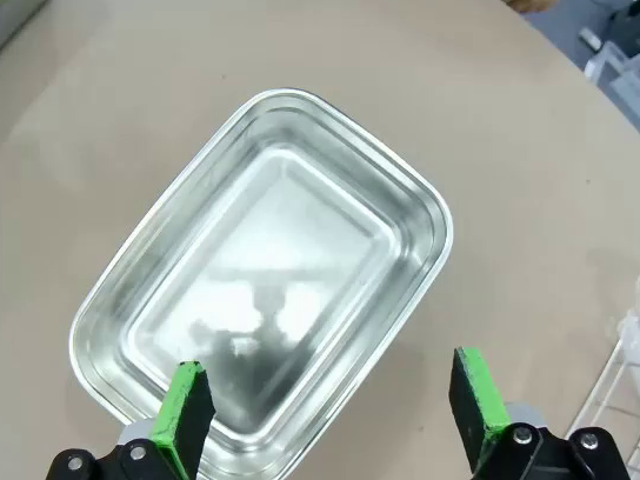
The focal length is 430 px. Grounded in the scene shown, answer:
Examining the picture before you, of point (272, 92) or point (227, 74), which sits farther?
point (227, 74)

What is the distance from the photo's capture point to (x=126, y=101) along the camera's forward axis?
0.252 meters

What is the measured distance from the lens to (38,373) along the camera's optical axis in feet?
0.727

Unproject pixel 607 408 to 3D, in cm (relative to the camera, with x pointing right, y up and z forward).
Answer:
(22.9, -13.0, 26.7)

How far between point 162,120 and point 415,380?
0.227 metres

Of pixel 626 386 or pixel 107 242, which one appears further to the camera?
pixel 626 386

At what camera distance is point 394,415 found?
247mm

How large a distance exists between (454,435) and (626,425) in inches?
6.72

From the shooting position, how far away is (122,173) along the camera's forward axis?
246 millimetres

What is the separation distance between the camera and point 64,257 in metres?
0.234

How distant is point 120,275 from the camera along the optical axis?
21.1 centimetres

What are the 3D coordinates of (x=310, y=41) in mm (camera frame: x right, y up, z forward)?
(-7, 136, 273)

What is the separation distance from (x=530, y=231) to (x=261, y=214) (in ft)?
0.598

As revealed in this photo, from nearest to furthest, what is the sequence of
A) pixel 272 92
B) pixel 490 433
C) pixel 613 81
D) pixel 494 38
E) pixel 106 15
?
pixel 490 433, pixel 272 92, pixel 106 15, pixel 494 38, pixel 613 81

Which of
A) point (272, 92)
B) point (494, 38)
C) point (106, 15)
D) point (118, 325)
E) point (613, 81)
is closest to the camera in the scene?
point (272, 92)

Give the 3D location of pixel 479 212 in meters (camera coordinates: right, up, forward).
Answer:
(0.106, 0.019, 0.272)

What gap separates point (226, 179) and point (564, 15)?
182.6 cm

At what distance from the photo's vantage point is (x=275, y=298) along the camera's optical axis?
246mm

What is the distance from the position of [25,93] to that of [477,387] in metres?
0.323

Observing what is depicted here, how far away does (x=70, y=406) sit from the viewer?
0.222 meters

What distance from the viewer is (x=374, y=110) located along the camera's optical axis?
272 mm

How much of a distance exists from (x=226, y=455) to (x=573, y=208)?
293 mm

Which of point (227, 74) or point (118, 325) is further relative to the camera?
point (227, 74)
